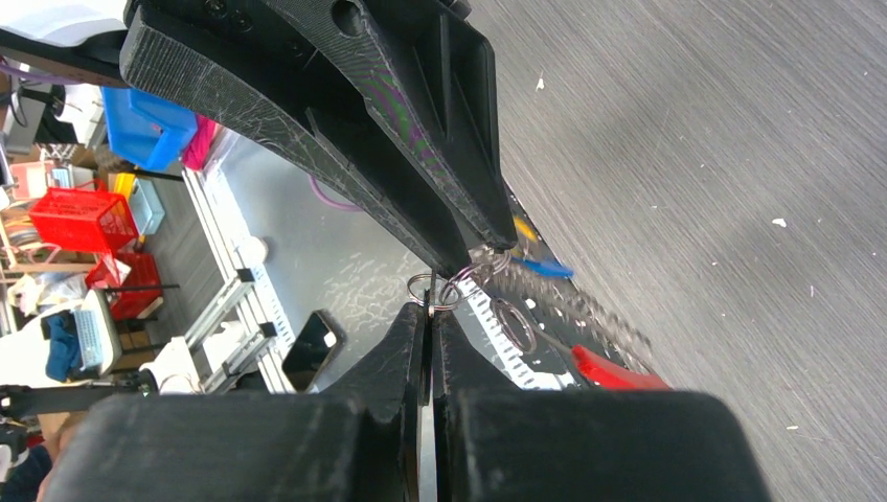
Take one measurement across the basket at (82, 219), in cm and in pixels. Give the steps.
Physical size ≈ 37.0 cm
Opposite edges: (82, 190), (83, 251)
Size in pixels = √((83 - 82)² + (251 - 190)²) = 61 px
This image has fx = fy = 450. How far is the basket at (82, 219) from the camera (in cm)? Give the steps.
Depth = focal length · physical size / size in pixels = 450 · 37.0 / 61 = 273.0 cm
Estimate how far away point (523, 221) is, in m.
0.54
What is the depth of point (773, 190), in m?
0.40
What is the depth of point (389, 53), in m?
0.12
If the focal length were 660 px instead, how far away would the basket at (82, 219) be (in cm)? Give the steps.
Depth = focal length · physical size / size in pixels = 660 · 37.0 / 61 = 400.3 cm
